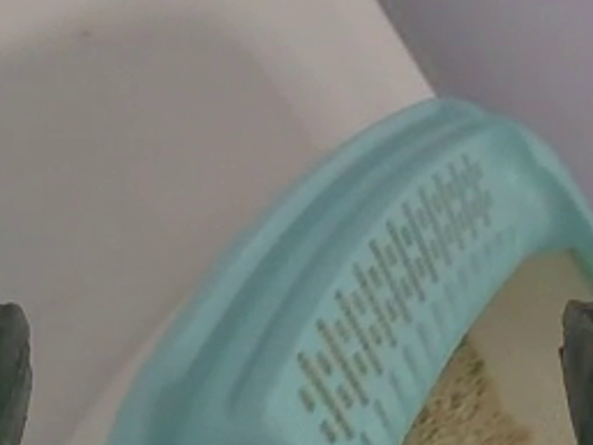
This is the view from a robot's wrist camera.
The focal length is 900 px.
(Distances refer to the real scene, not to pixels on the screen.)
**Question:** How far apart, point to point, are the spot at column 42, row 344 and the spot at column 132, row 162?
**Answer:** 0.091 m

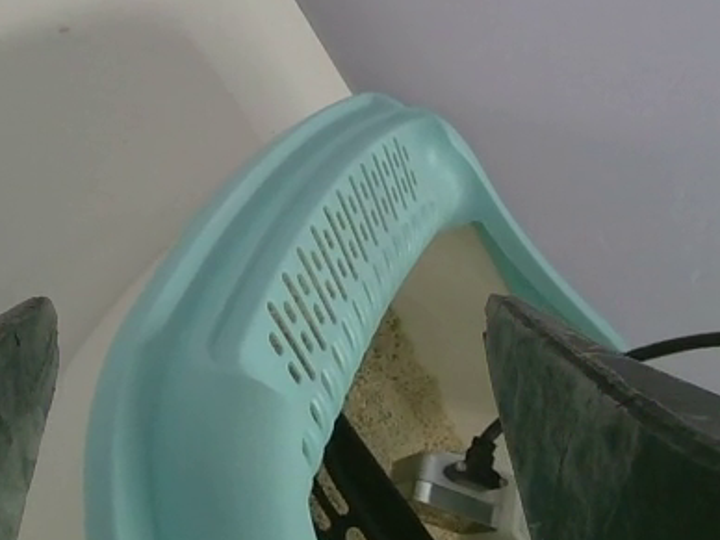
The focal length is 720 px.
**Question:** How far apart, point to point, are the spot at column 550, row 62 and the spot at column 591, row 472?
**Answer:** 0.552 m

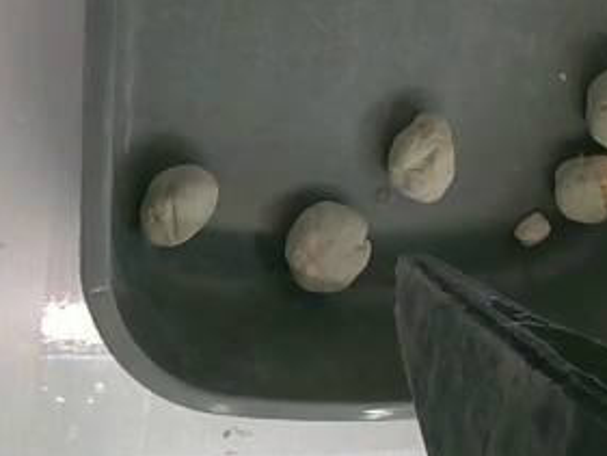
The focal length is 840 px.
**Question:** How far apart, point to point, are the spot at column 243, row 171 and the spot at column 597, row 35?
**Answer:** 0.152 m

